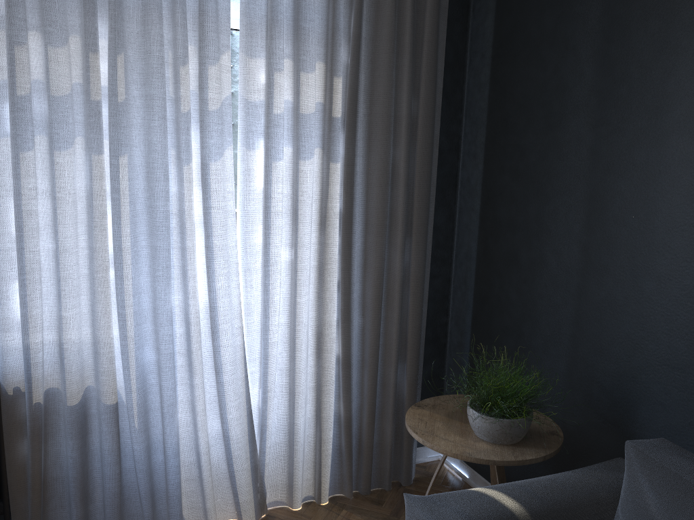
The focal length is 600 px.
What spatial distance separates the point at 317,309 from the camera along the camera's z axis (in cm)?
267

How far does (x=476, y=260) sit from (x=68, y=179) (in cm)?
184

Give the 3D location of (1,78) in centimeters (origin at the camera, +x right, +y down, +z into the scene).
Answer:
(-118, -65, 204)

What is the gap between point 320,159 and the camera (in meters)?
2.57

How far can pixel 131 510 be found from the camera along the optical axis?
2483 mm

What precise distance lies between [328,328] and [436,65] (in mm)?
1261

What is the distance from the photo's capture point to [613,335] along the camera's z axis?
7.22 ft

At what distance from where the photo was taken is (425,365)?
3180 mm

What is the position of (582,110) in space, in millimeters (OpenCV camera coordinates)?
(900, -610, 2297)

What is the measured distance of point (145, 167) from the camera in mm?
2278

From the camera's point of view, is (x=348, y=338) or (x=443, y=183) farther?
(x=443, y=183)

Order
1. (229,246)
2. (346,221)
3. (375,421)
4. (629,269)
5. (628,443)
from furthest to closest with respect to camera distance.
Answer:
(375,421) > (346,221) > (229,246) > (629,269) > (628,443)

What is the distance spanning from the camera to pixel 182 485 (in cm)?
252

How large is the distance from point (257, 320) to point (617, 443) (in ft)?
4.86

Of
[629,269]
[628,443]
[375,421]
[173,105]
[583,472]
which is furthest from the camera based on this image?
[375,421]

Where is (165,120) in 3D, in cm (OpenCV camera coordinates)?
(-67, -55, 224)

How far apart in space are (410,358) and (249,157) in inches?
47.5

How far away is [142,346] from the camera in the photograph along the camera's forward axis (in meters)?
2.37

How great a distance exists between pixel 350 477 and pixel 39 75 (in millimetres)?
2122

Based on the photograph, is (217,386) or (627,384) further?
(217,386)

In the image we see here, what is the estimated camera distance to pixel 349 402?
2.77 meters

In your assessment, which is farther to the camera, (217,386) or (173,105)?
(217,386)

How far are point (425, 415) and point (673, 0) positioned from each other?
1683 millimetres
